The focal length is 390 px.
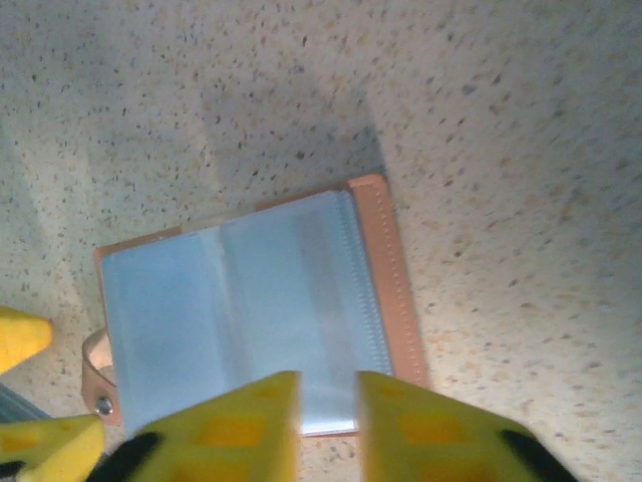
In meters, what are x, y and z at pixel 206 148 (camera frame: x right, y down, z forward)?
(-0.055, -0.046, 0.187)

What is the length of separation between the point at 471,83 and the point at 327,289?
95mm

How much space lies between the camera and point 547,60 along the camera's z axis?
136 millimetres

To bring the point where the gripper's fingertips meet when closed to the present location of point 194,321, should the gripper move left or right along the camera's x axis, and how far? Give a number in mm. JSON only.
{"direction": "left", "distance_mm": 58}

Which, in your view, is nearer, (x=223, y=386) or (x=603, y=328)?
(x=603, y=328)

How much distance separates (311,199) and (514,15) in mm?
98

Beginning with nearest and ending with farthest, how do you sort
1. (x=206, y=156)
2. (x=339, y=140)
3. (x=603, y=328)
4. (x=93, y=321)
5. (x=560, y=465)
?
(x=560, y=465) < (x=603, y=328) < (x=339, y=140) < (x=206, y=156) < (x=93, y=321)

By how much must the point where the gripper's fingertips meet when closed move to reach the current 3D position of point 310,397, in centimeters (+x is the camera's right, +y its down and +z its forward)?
(-0.6, 2.7, 6.6)

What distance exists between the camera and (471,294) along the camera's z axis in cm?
14.8

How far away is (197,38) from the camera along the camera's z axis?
186 mm

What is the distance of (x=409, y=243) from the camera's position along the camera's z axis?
156 mm

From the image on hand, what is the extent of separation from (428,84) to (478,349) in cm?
10.3

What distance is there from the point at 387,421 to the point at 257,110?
148mm

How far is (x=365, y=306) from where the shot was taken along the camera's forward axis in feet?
0.498

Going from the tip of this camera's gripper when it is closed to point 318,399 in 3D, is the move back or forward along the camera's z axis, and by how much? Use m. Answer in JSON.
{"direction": "forward", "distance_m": 0.065}

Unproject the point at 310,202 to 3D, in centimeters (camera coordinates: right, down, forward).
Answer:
(-0.5, -1.7, 15.7)

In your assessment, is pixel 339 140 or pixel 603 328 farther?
pixel 339 140

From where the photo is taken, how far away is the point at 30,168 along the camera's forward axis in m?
0.231

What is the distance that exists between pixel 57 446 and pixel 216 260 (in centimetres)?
8.3

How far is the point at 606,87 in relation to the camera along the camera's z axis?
130 millimetres

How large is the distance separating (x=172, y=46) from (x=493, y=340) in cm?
19.7

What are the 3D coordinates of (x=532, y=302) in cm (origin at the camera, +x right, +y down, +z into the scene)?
(7.6, 2.1, 14.1)

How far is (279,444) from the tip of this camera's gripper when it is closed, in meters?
0.034

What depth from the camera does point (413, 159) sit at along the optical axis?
6.04 inches

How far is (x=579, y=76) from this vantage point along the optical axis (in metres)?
0.133

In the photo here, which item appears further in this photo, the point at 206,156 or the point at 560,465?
the point at 206,156

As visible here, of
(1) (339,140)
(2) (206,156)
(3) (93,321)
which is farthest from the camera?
(3) (93,321)
